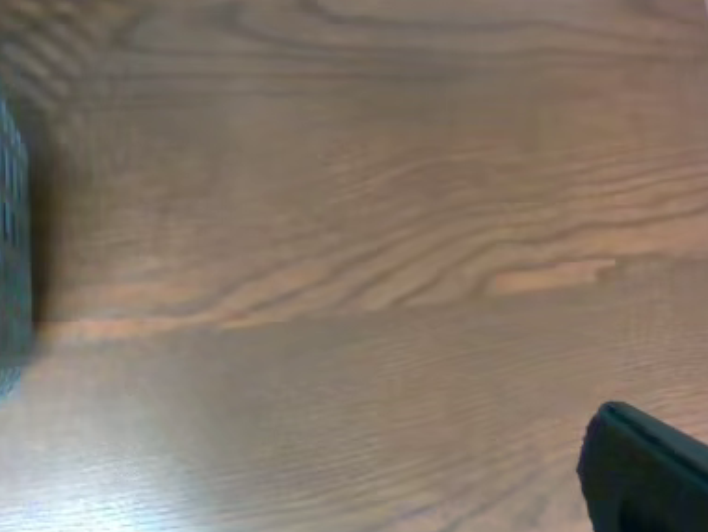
closest between the spot at pixel <528, 462> and the spot at pixel <625, 67> ... spot at pixel <528, 462>
front-most of the spot at pixel <34, 28>, the spot at pixel <643, 179> ... spot at pixel <34, 28>
camera range to the spot at pixel <445, 300> (cm) ... 51.4
true distance the spot at pixel <643, 179> to the spot at pixel <625, 67> (cm) ... 10.8
the spot at pixel <428, 399> depth (cm) ... 49.7
the spot at pixel <432, 244> depth (cm) ... 52.0
